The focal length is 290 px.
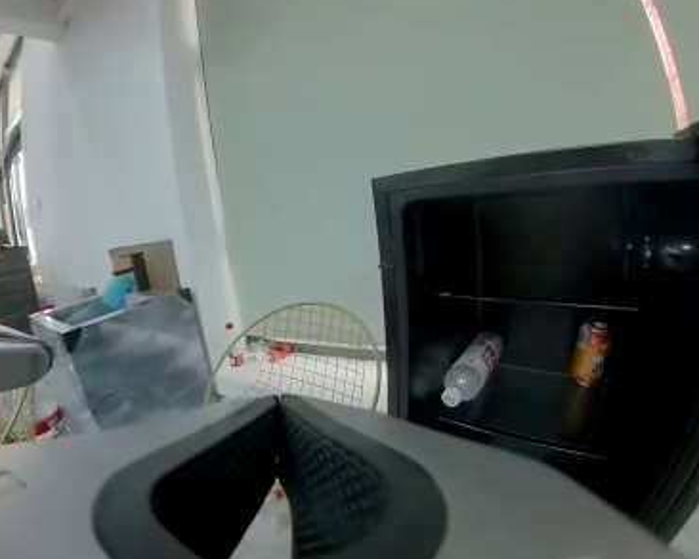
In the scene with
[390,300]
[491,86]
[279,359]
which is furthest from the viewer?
[279,359]

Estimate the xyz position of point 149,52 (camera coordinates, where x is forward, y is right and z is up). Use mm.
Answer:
(816, -798, 970)

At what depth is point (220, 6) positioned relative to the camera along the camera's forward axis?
0.871 metres

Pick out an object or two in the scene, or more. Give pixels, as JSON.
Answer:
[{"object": "black mini fridge", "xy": [575, 292]}, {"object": "orange can", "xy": [591, 351]}, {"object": "clear soda bottle", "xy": [472, 367]}, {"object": "round wire rack", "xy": [310, 348]}]

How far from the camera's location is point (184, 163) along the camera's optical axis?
3.175ft

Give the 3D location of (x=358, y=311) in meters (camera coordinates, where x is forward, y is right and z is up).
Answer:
(1.132, 0.035, -0.125)

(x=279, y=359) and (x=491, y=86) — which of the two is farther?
(x=279, y=359)

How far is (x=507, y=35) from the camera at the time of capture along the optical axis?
68.7cm

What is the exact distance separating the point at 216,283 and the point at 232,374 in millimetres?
418

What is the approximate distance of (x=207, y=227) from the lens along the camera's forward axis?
1.101 metres

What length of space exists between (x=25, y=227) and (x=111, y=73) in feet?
6.910

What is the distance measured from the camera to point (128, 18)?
78.9cm

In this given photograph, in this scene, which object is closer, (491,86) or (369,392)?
(491,86)

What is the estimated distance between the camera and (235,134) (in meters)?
1.042

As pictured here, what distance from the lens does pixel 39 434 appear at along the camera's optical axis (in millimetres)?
744

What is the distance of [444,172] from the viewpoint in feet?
1.046

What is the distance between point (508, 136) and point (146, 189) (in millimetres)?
1380

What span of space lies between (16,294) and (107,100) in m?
1.557
